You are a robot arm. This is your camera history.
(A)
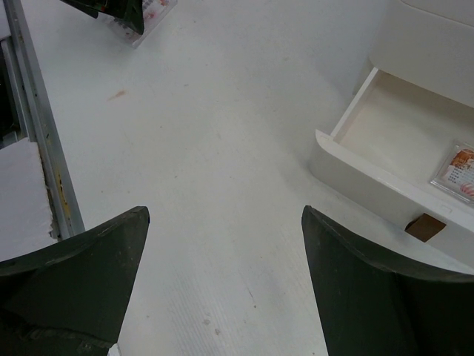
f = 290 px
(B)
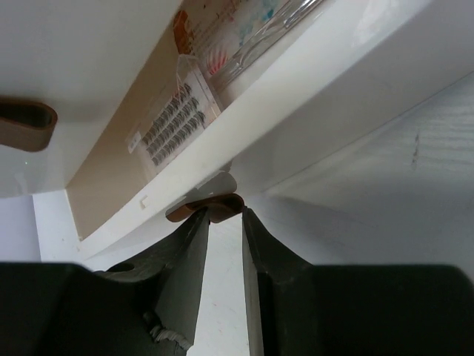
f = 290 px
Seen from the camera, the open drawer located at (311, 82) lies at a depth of 0.07 meters.
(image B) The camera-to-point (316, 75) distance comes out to 0.07 meters.
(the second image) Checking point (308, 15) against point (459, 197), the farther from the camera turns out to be point (308, 15).
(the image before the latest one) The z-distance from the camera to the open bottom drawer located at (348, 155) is 0.28 meters.
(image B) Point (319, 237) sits 0.15 meters from the camera.
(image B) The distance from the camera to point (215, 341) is 0.24 meters.
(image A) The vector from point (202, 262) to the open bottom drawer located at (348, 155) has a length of 0.20 meters.
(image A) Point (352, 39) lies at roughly 0.42 meters from the camera.
